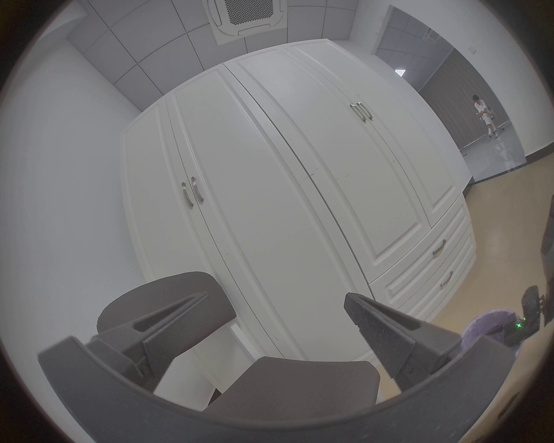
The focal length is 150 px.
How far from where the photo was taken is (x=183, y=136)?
542mm

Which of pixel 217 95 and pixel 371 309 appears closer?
pixel 371 309

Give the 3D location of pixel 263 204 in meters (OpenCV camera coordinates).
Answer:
(-0.044, -0.060, 0.499)

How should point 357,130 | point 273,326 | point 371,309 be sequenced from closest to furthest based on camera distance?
point 371,309 < point 273,326 < point 357,130

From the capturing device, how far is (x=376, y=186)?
0.491m

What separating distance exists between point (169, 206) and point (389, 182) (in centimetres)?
87.3

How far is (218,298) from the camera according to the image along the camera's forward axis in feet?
1.369

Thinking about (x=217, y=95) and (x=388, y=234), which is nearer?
(x=388, y=234)

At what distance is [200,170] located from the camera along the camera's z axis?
52.0 centimetres

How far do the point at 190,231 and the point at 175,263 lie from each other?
0.458ft

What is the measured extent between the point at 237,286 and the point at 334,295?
1.086 ft

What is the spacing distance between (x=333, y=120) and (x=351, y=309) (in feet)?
2.207

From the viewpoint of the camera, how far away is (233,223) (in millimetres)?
496

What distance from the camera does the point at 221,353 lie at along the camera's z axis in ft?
1.468

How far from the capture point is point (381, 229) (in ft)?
1.561

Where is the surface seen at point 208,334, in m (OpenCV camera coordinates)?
(-0.191, 0.316, 0.334)

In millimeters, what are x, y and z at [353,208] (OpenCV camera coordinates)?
(269, -47, 486)

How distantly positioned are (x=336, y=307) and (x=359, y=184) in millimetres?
443

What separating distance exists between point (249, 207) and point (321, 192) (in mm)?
250

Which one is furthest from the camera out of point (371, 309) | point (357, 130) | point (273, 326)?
point (357, 130)

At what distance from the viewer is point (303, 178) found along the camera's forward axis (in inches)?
19.76

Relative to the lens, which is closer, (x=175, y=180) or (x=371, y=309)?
(x=371, y=309)

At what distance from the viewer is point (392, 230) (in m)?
0.473
